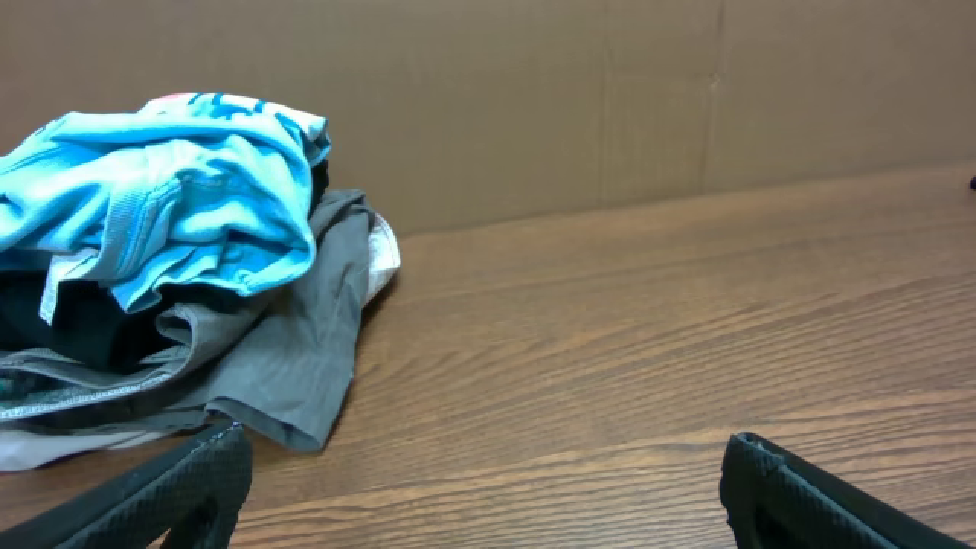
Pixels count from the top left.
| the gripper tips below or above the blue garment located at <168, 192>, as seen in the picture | Below. |
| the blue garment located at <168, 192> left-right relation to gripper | Left. |
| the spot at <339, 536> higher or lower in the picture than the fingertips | Lower. |
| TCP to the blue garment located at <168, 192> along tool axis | 18.2cm. |
